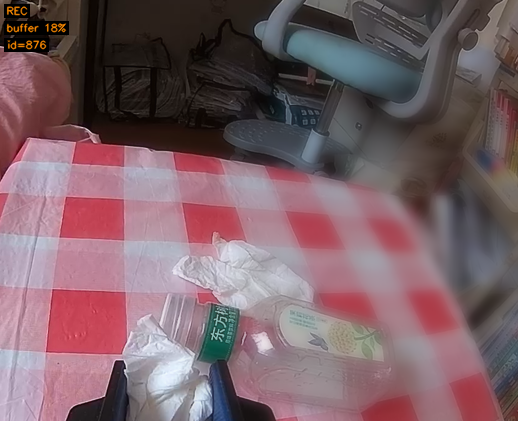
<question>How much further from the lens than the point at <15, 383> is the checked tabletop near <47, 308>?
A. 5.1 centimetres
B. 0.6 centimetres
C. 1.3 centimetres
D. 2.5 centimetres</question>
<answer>A. 5.1 centimetres</answer>
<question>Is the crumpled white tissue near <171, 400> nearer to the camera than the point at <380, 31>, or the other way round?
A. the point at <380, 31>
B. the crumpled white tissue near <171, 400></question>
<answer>B. the crumpled white tissue near <171, 400></answer>
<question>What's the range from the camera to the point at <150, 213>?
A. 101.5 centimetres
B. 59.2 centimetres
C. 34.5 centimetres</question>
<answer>C. 34.5 centimetres</answer>
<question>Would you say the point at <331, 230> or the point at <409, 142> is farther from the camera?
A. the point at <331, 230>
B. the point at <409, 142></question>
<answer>B. the point at <409, 142></answer>
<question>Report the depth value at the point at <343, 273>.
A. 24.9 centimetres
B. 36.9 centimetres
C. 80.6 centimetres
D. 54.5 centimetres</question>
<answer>B. 36.9 centimetres</answer>
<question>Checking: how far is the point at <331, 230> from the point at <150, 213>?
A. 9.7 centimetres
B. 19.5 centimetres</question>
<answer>B. 19.5 centimetres</answer>
